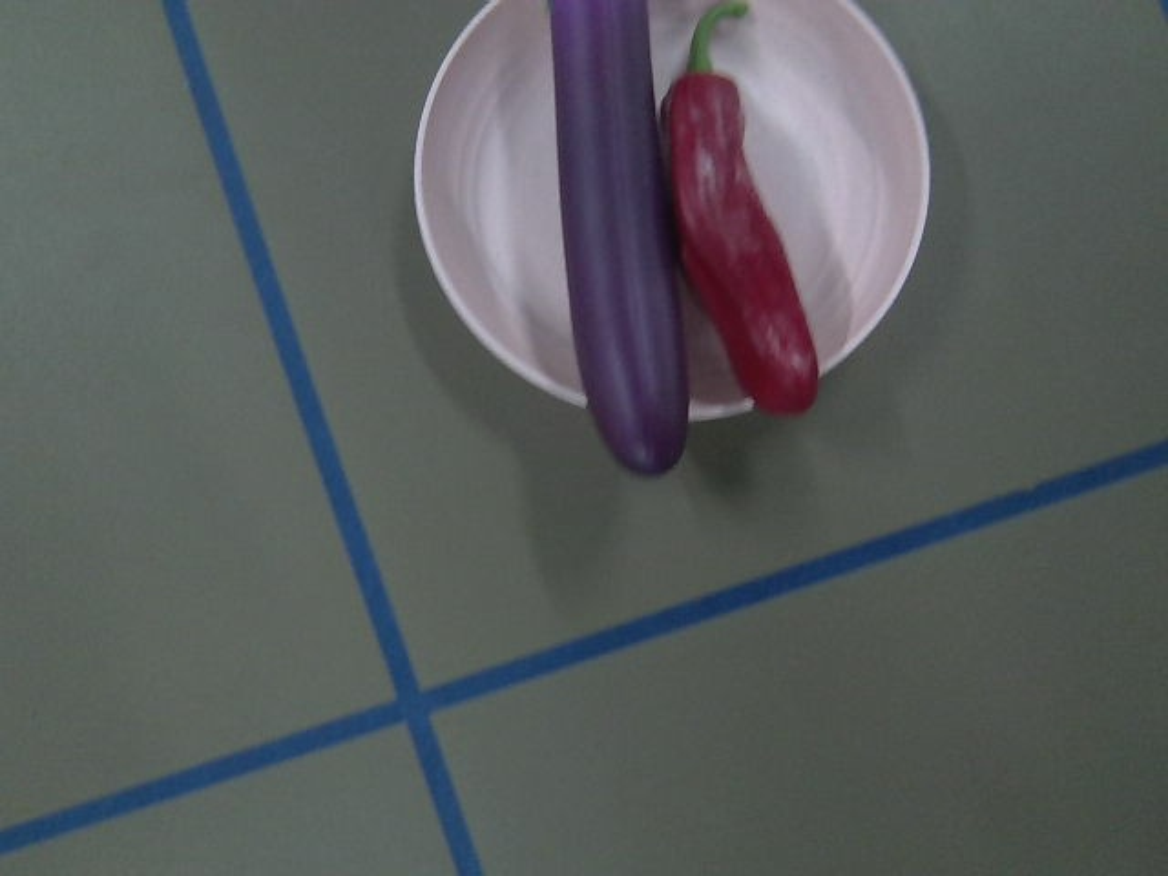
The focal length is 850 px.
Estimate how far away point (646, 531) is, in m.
0.347
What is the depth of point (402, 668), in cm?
34.6
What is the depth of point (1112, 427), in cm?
34.7
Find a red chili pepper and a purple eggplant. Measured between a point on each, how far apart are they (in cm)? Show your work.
Red chili pepper: pixel (736, 263), depth ≈ 31.2 cm
Purple eggplant: pixel (614, 196), depth ≈ 30.4 cm
Difference across the image ≈ 5.1 cm
Depth difference = 31.2 - 30.4 = 0.8 cm
Total distance = √(difference across the image² + depth difference²) = √(5.1² + 0.8²) = 5.2 cm
